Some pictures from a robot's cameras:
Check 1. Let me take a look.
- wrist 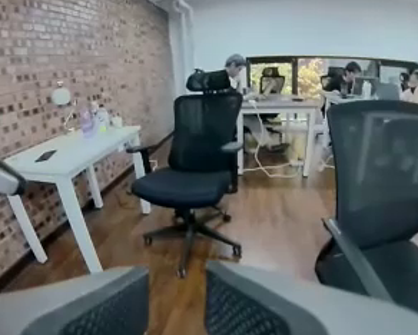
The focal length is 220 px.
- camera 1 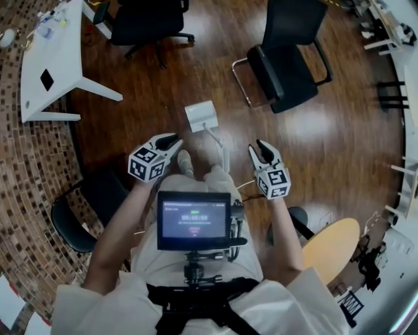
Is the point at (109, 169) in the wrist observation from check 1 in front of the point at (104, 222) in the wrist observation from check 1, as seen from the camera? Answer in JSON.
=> {"value": false}
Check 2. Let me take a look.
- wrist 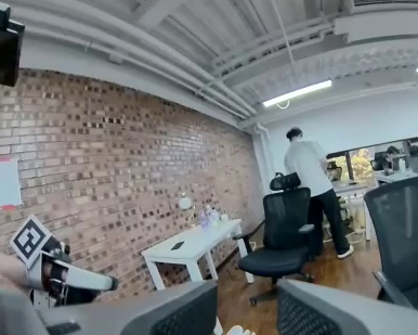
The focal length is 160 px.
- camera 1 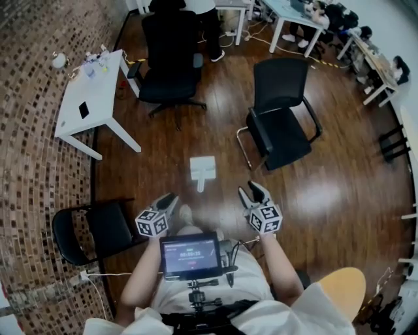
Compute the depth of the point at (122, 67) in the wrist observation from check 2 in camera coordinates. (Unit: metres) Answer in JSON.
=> {"value_m": 1.68}
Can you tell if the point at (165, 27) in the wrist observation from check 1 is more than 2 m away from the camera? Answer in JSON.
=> {"value": true}
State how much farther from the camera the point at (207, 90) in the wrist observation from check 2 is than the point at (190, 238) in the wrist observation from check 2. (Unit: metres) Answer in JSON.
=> {"value_m": 1.04}
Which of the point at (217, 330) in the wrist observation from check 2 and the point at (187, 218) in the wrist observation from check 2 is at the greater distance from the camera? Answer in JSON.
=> {"value": "point at (187, 218) in the wrist observation from check 2"}
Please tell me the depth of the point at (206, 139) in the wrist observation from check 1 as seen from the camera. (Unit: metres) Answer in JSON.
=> {"value_m": 1.45}
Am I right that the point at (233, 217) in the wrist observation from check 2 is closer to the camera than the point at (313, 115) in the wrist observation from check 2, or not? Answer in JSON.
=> {"value": true}
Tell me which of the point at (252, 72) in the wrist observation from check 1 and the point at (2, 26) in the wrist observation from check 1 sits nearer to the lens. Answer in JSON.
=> {"value": "point at (2, 26) in the wrist observation from check 1"}
